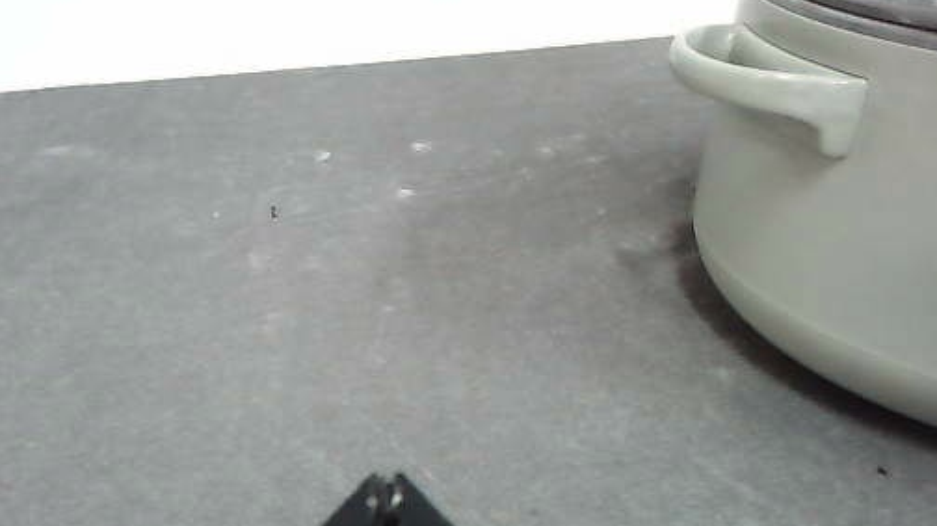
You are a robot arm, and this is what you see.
1. which direction should the robot hand go, and how much, to face the pot located at 846,164 straight on
A rough figure will do.
Right 0.14 m; up 0.03 m
2. What distance along the pointing axis separates the jaws from the pot located at 846,164? A rough figure will do.
0.15 m
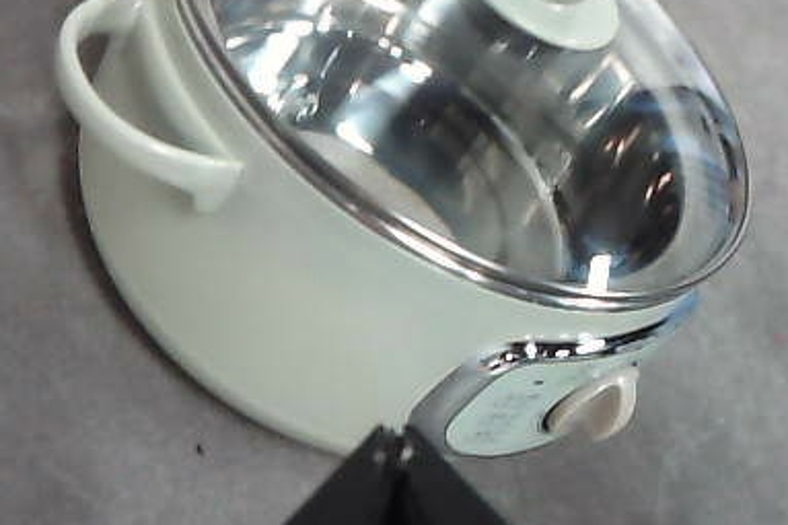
3. What distance along the pointing axis separates the jaws from the pot located at 274,289? A rough figure will do.
0.16 m
